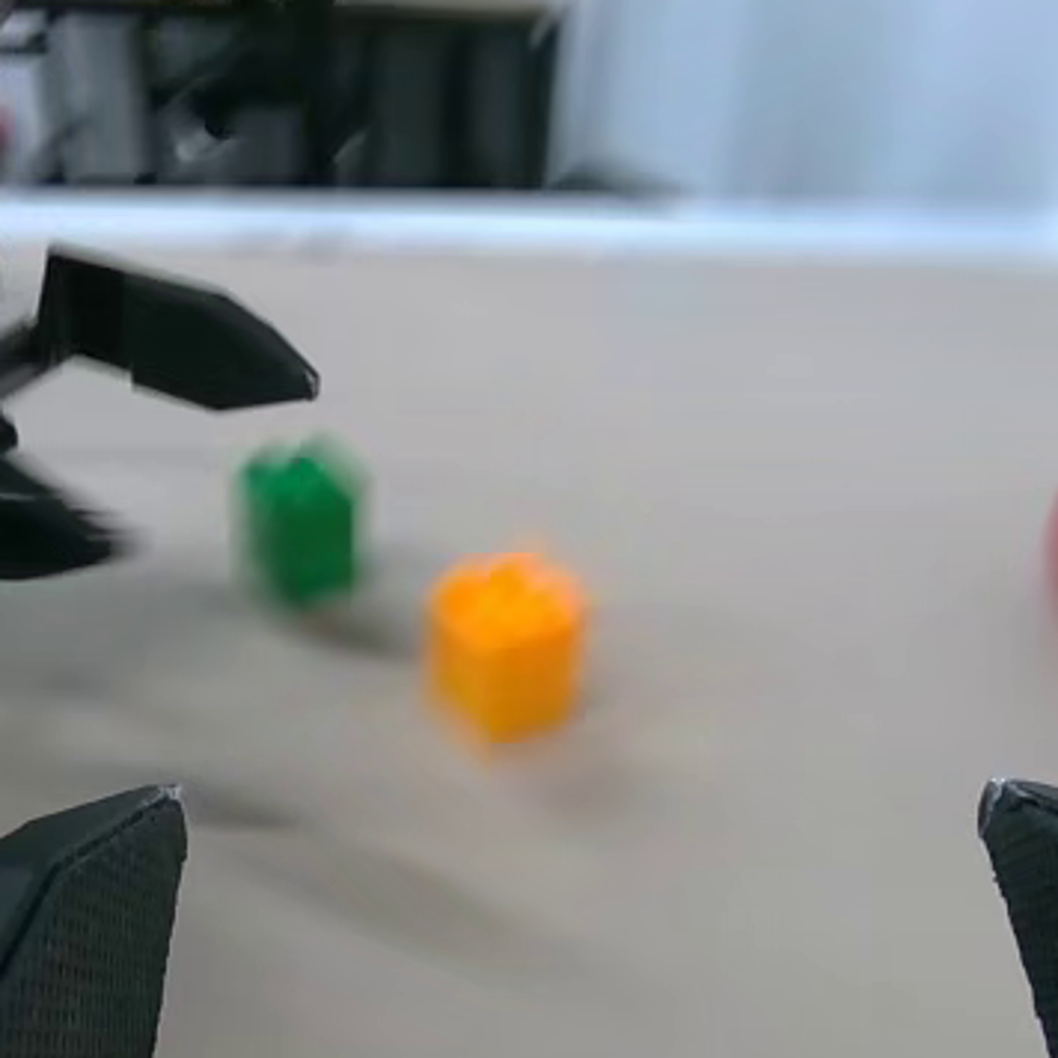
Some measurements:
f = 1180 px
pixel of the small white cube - No small white cube visible
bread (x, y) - Not visible
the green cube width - 0.038 meters
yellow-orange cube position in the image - column 503, row 640
